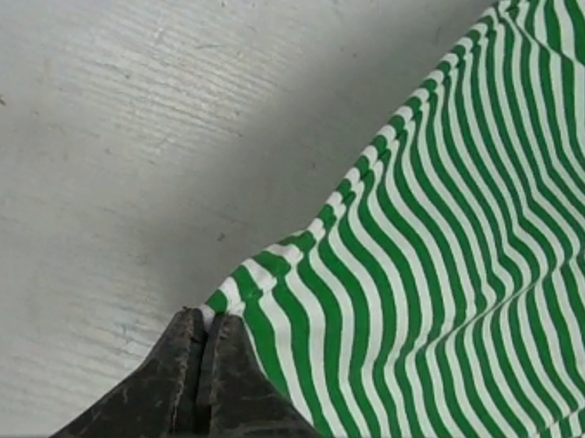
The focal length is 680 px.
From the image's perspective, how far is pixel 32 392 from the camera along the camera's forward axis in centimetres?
25.1

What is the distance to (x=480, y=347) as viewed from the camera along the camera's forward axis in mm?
283

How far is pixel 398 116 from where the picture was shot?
25.5cm

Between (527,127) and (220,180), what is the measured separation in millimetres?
126

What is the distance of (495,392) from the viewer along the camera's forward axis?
0.29 metres

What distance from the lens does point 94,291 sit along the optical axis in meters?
0.25

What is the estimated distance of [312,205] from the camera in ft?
0.91

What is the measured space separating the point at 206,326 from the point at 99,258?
0.13 meters

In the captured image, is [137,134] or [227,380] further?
[137,134]

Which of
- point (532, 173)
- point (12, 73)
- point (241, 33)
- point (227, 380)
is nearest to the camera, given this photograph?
point (227, 380)

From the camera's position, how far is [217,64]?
0.26m

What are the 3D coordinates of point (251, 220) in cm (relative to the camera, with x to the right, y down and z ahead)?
(-1.6, 0.1, 27.0)

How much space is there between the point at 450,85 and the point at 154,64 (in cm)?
11.3

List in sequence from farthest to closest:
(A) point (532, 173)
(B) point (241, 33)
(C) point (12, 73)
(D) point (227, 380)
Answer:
(A) point (532, 173), (B) point (241, 33), (C) point (12, 73), (D) point (227, 380)

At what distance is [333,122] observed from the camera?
0.899ft

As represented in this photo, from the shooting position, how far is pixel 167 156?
25.6 cm

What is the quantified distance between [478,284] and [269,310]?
9.6 centimetres

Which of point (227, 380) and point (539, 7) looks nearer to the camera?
point (227, 380)

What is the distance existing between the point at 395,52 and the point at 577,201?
99 millimetres

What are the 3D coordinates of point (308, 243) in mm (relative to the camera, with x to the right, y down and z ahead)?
(5, 8, 232)

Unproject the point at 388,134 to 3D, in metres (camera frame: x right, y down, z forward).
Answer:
(0.034, -0.030, 0.250)

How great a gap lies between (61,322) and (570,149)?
0.22m

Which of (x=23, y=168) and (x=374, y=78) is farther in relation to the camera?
(x=374, y=78)
